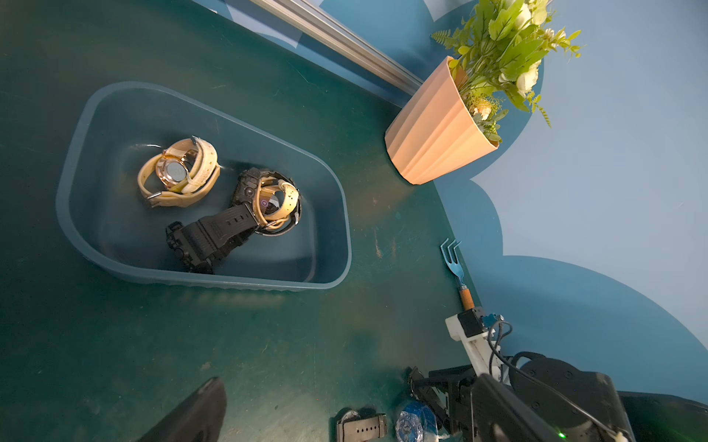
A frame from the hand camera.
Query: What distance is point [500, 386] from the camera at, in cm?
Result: 8.3 cm
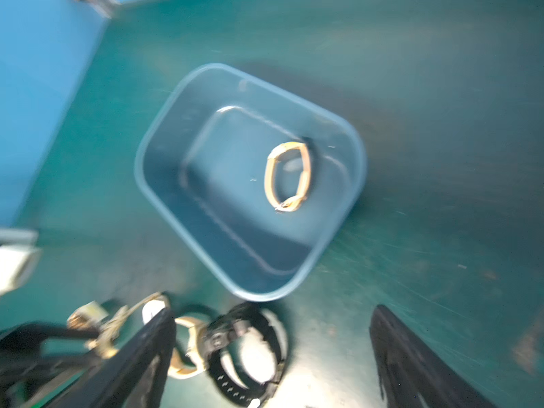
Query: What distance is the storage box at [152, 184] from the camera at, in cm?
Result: 25.7 cm
